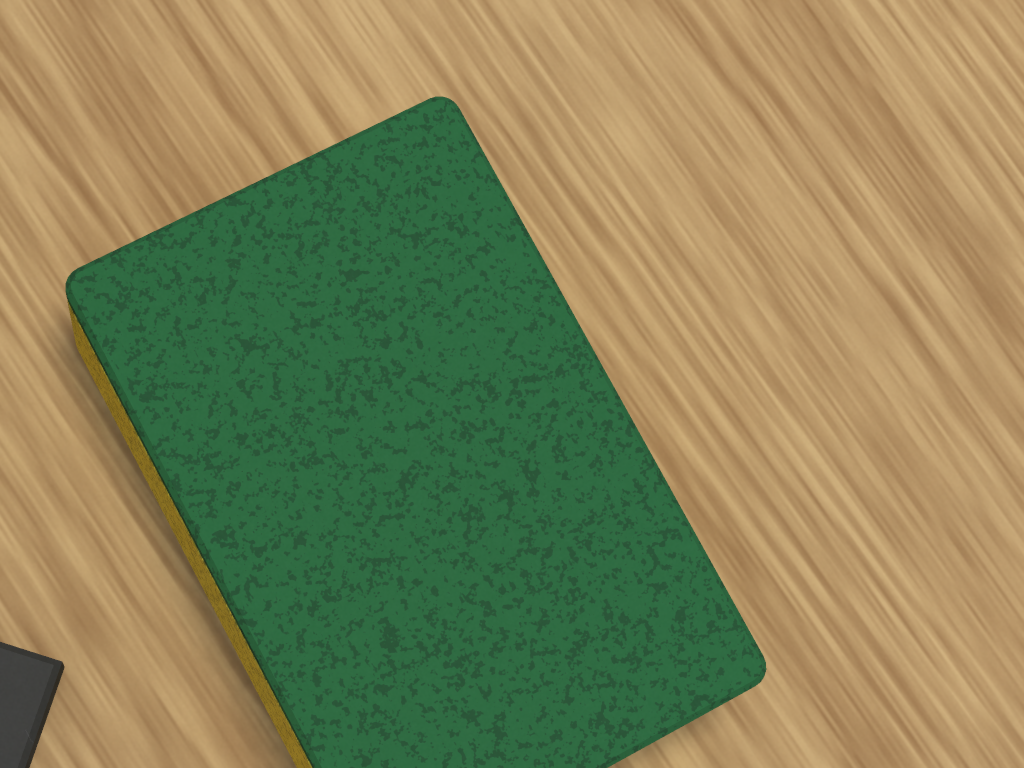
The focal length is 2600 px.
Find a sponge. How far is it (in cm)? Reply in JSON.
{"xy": [407, 467], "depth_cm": 43.2}
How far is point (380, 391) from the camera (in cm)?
43.4
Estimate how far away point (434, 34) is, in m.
0.492
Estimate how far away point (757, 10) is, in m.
0.501
